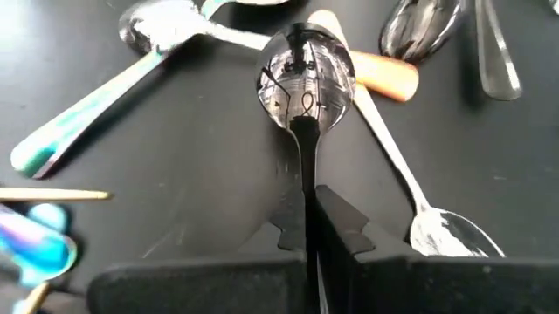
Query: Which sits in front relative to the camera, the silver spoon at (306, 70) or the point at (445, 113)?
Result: the silver spoon at (306, 70)
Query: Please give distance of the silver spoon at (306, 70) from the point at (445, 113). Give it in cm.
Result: Roughly 9.6 cm.
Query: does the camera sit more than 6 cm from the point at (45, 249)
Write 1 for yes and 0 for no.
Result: 1
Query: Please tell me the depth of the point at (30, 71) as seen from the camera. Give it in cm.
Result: 16.2 cm, roughly.
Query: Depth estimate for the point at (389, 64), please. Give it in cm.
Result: 15.1 cm from the camera.
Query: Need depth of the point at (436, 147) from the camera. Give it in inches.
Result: Approximately 5.9 in.
